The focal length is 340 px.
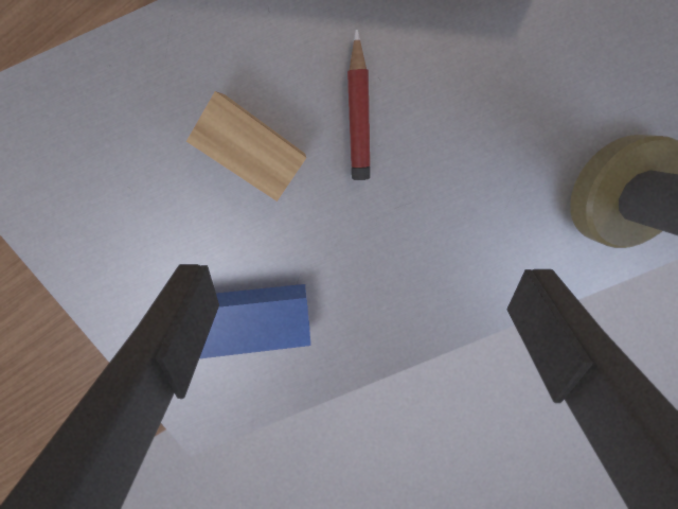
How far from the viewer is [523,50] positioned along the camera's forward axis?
0.789 feet

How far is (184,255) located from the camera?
0.27 metres

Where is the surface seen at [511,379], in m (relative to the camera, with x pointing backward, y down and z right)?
(-1.283, 0.464, 0.642)

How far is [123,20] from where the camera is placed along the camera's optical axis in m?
0.21

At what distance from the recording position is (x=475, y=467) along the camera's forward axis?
1.44 m

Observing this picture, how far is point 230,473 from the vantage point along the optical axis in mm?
1287

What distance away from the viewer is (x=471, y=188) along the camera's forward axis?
0.27 metres

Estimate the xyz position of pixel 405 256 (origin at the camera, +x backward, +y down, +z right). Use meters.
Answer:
(-0.287, 0.001, 0.055)

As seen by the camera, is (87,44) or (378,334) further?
(378,334)

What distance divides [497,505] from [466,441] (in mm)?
470

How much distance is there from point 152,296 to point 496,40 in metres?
0.32

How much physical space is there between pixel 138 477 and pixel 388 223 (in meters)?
1.48

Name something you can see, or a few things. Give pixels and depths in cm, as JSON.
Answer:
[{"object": "marker", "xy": [359, 112], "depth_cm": 22.9}, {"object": "block", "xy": [246, 145], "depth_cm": 21.2}]

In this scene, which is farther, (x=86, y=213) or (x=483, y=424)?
(x=483, y=424)

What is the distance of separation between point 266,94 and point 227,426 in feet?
0.97

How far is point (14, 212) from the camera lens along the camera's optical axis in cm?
23.9

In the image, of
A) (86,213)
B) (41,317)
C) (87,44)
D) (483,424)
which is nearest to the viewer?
(87,44)

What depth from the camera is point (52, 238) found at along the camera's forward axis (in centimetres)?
24.8
